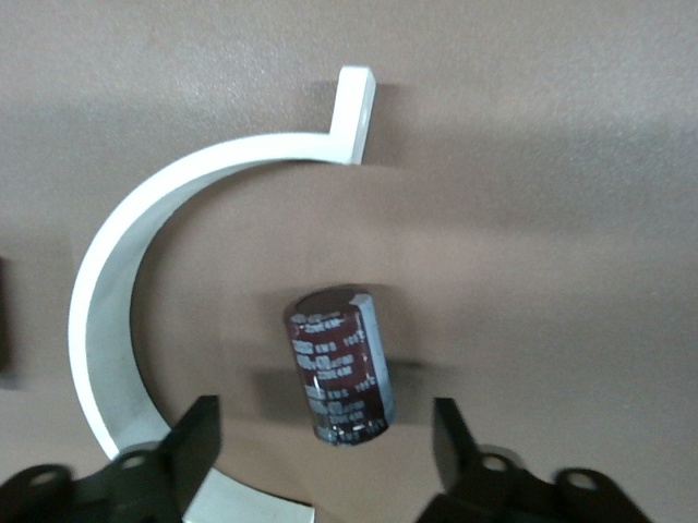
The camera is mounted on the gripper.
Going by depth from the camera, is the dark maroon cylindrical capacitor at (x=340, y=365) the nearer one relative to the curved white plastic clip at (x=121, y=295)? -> Yes
